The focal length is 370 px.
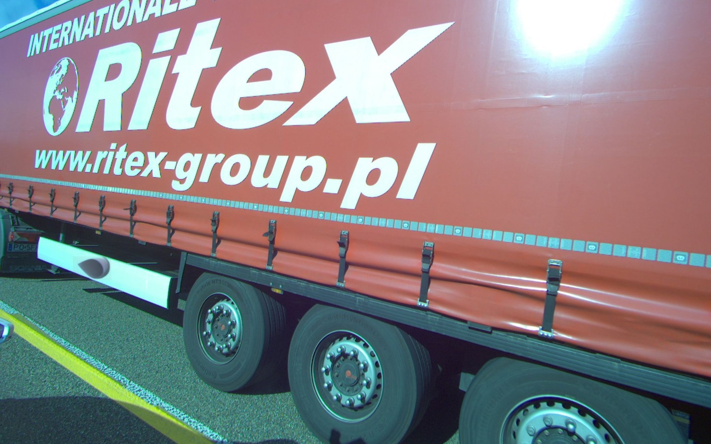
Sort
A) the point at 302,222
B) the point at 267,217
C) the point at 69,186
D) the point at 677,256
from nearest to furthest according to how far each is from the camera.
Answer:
the point at 677,256
the point at 302,222
the point at 267,217
the point at 69,186

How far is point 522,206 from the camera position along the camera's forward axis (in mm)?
2295

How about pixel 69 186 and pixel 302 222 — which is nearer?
pixel 302 222

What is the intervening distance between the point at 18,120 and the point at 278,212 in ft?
18.1

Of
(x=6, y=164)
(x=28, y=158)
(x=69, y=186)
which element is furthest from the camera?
(x=6, y=164)

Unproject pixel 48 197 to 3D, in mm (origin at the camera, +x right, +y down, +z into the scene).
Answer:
(-4090, -447, 4842)

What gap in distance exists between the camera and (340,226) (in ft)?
8.88

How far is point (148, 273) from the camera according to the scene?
26.2ft

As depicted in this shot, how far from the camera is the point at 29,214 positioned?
16.7 feet

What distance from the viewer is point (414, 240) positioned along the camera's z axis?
8.68 ft

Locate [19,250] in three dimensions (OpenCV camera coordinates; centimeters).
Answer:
(-524, 27, 568)

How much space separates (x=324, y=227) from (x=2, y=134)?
6.25 meters

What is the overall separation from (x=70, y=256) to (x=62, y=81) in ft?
7.40

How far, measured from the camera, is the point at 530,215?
89.9 inches

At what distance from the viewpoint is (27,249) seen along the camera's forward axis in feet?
18.6

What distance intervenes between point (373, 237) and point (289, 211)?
847mm

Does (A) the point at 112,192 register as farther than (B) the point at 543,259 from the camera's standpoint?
Yes

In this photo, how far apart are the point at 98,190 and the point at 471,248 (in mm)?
4121

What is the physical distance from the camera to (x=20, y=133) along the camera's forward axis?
543 centimetres

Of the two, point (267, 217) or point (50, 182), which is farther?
point (50, 182)

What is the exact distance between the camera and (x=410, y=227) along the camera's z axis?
2.17m

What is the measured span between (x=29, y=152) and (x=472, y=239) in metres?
6.29

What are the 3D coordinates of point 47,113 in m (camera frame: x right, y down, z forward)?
(-4.22, -1.56, 4.98)
